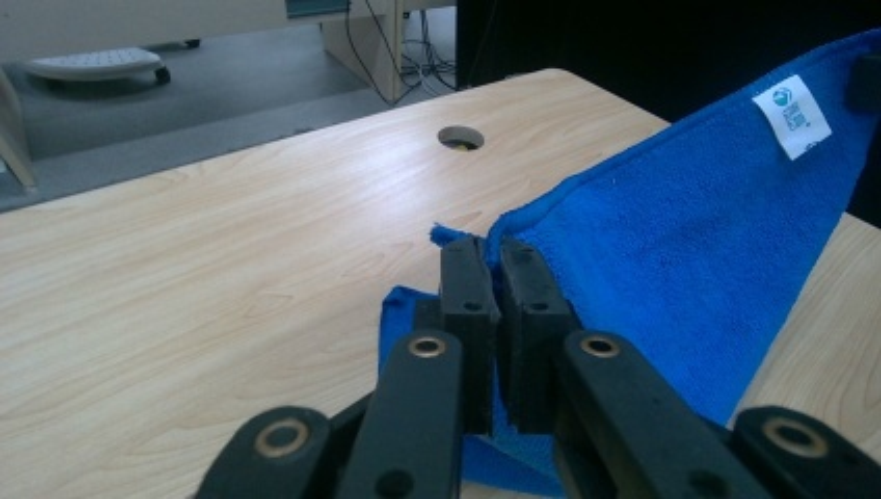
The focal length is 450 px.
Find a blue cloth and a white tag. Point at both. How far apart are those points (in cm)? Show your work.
Blue cloth: pixel (680, 233), depth ≈ 18.1 cm
White tag: pixel (788, 102), depth ≈ 19.4 cm
Gap in the image plane ≈ 7.9 cm
Depth gap = 19.4 - 18.1 = 1.3 cm
Distance = sqrt(gap in the image plane^2 + depth gap^2) = sqrt(7.9^2 + 1.3^2) = 8.0 cm
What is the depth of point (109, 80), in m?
1.622
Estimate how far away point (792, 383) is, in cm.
29.3
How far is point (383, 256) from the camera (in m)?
0.339
